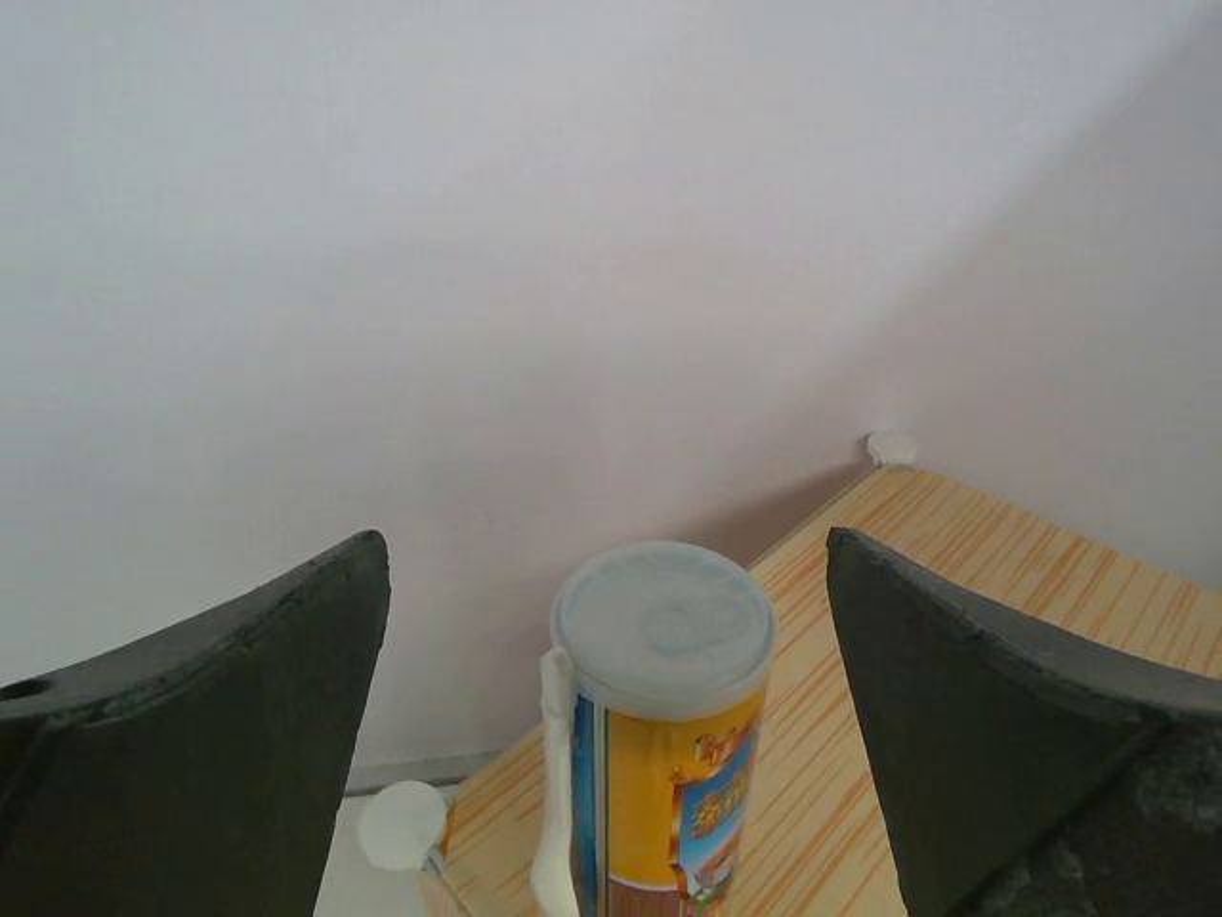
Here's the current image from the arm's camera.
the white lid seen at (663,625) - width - 64 millimetres
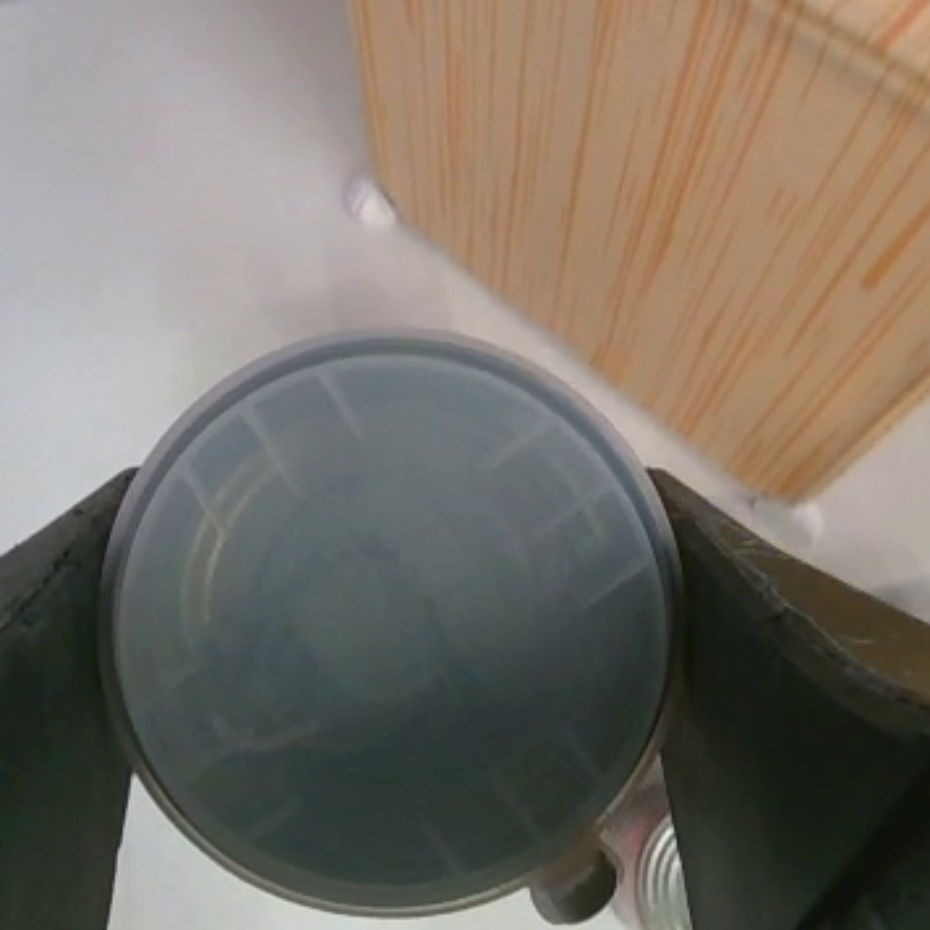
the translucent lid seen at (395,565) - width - 63 millimetres
